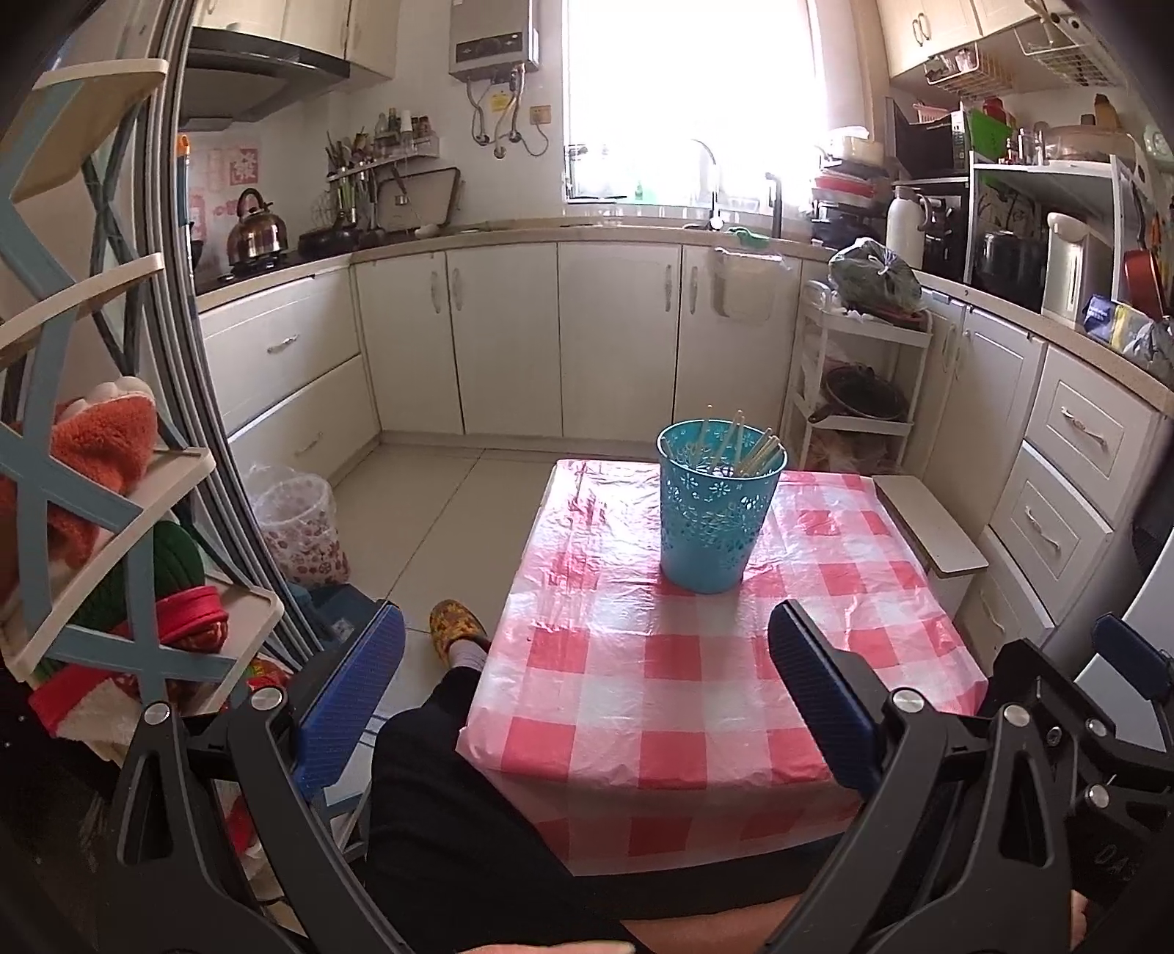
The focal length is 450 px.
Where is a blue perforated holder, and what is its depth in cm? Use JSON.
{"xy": [717, 505], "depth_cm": 40.9}
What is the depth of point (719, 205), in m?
1.546
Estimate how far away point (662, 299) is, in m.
1.266
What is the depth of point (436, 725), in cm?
34.7
